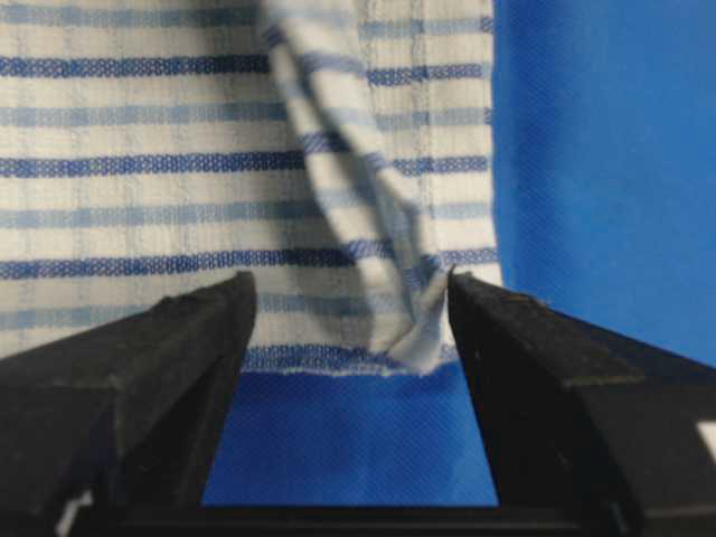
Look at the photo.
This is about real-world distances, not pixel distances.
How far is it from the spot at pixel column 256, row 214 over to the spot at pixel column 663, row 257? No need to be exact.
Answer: Estimated: 11 centimetres.
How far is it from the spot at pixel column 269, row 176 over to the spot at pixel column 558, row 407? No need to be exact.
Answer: Estimated: 11 centimetres.
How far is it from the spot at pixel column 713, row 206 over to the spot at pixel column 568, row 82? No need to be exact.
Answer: Estimated: 5 centimetres.
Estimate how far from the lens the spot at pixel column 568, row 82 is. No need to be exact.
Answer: It's 19 centimetres away.
